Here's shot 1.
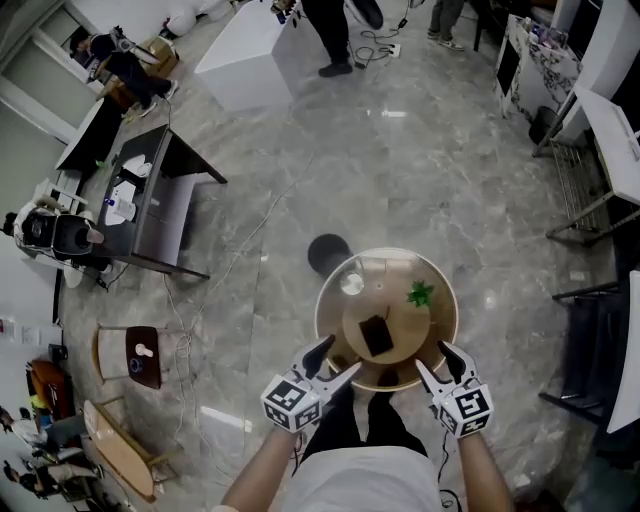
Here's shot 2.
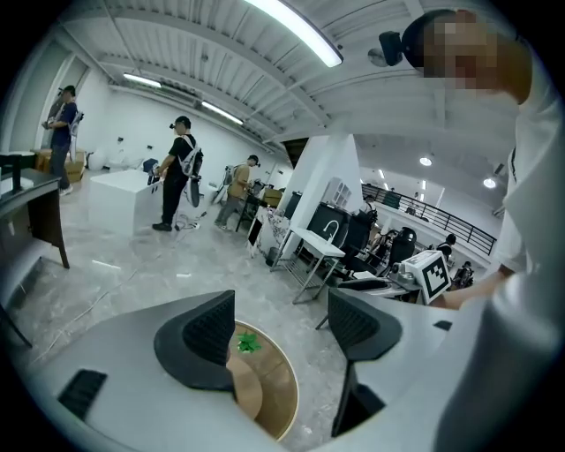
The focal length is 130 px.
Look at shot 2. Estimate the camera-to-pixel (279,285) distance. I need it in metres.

1.80

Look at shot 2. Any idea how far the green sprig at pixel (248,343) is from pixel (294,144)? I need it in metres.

4.33

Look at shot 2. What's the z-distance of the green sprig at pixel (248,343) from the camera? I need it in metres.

0.45

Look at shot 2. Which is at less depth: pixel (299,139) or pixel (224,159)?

pixel (299,139)

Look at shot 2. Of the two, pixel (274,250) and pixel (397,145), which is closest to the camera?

pixel (274,250)

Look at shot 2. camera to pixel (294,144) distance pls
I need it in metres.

3.58

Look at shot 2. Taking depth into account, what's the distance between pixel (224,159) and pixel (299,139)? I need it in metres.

2.72

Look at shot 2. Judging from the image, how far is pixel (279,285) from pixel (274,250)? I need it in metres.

0.63

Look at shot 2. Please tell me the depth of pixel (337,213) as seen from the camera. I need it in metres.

2.07

